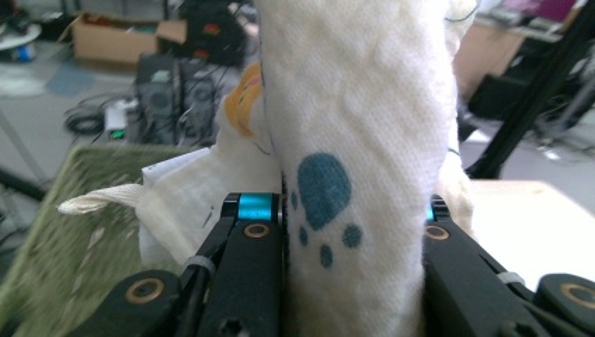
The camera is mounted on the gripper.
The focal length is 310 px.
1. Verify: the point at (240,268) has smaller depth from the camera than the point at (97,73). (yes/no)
yes
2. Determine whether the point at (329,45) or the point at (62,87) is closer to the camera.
the point at (329,45)
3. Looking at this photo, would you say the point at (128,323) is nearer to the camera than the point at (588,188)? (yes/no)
yes
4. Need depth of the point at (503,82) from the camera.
around 2.85 m
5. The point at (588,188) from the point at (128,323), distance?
around 3.12 m
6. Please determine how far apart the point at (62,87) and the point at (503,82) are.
around 3.54 m
